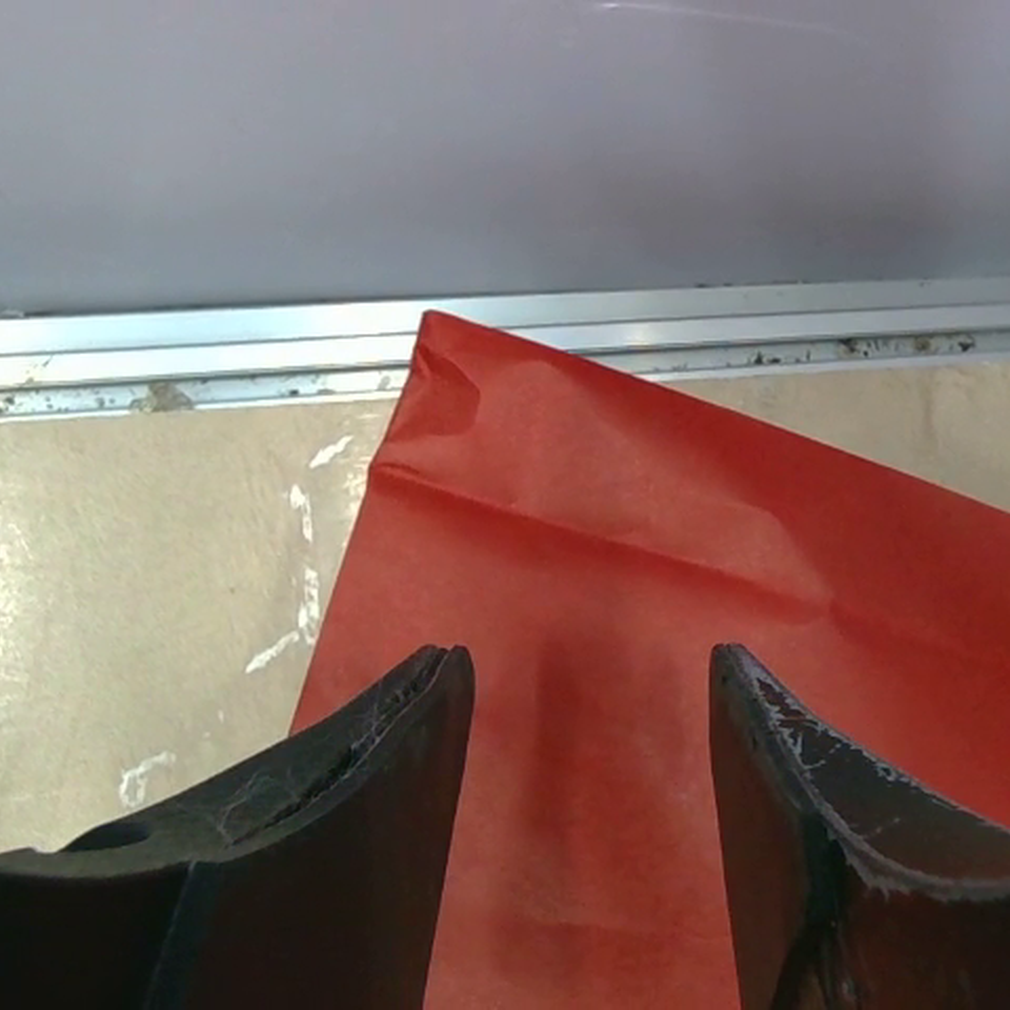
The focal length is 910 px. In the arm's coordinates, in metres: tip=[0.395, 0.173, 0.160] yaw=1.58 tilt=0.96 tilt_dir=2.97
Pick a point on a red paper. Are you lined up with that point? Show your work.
Red paper: pixel (602, 531)
Spot straight below the gripper: (532, 644)
Error right in the picture ≈ 0.016 m
Error up in the picture ≈ 0.026 m
Picture right, in the arm's axes = (cos(yaw), sin(yaw)) = (cos(1.58), sin(1.58)) = (-0.009, 1.000)
Picture up, in the arm's axes = (-sin(yaw), cos(yaw)) = (-1.000, -0.009)
Move = error right × picture right + error up × picture up = 0.016 × (-0.009, 1.000) + 0.026 × (-1.000, -0.009) = (-0.026, 0.016) m
Goal = tip + move = (0.395, 0.173) + (-0.026, 0.016) = (0.369, 0.189) m
Distance to move = √((-0.026)² + 0.016²) = 0.031 m
Lined up (within 0.02 m)? 0.031 ≥ 0.02, so no
